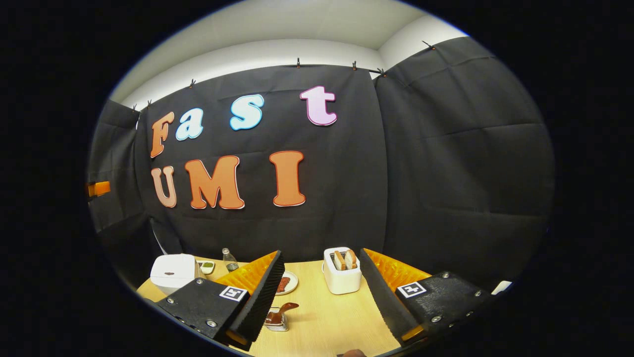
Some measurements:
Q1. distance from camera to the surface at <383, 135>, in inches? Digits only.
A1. 33.5

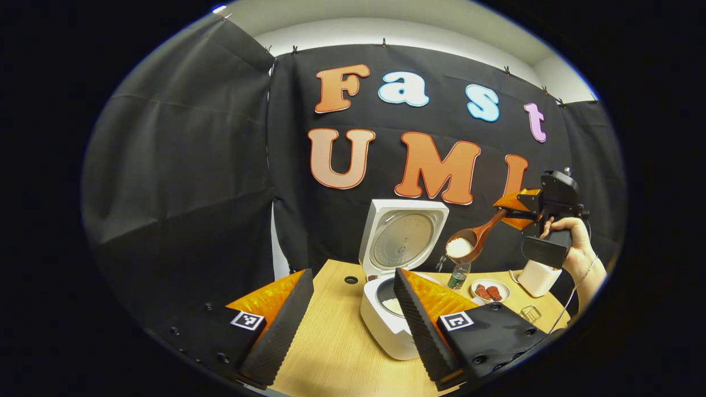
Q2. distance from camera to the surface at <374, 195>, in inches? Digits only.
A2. 32.3

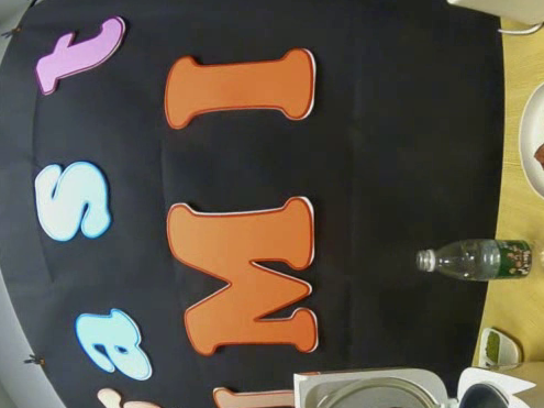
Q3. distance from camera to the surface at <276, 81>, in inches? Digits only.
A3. 26.3

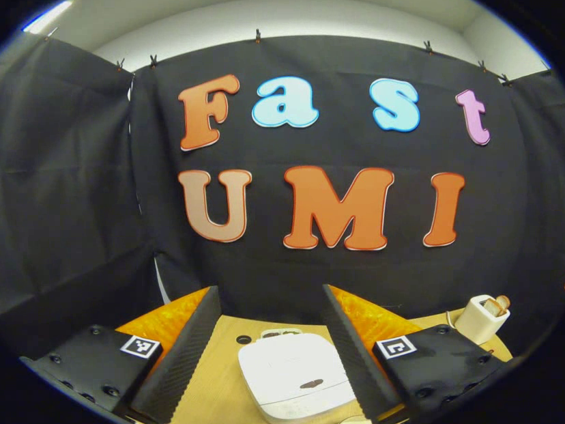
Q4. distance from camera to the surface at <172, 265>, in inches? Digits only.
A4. 37.1

